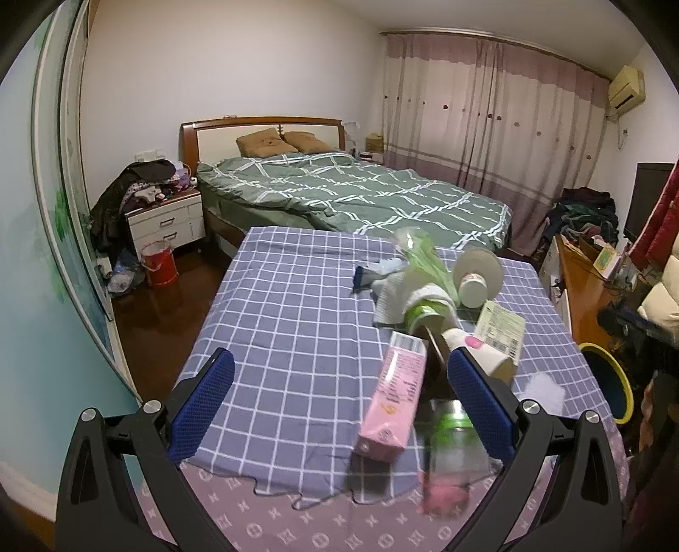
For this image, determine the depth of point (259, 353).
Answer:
about 28.8 cm
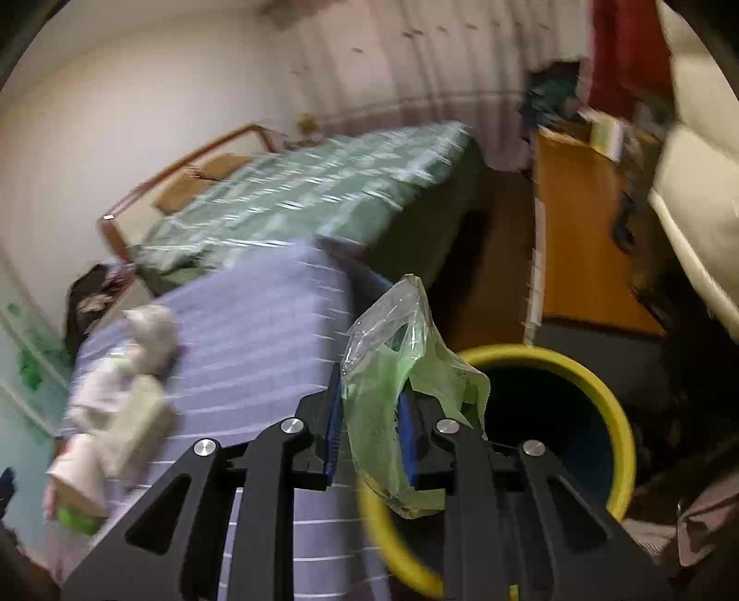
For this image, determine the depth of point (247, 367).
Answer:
about 26.0 cm
